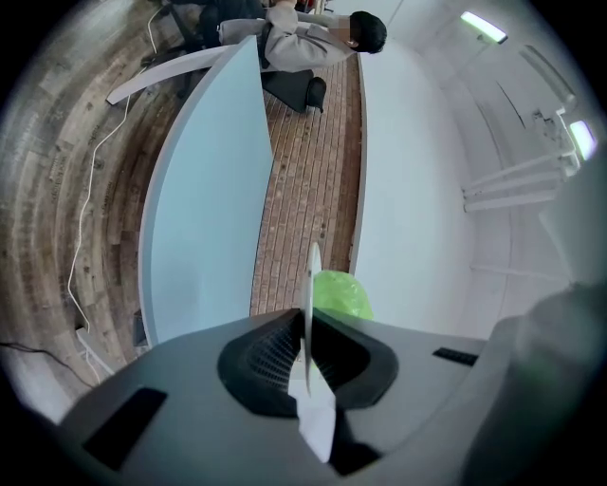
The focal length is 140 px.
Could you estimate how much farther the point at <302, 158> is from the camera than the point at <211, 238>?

62.0 cm.

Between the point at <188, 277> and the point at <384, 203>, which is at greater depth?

I think the point at <384, 203>.

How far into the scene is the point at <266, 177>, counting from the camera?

Around 84.8 cm.

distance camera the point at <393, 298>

Close to 90.9 cm.

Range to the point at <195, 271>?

That's 27.3 cm.

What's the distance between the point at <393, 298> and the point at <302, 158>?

Straight line: 123.1 cm.

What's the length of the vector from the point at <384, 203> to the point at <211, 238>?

Close to 100.9 cm.

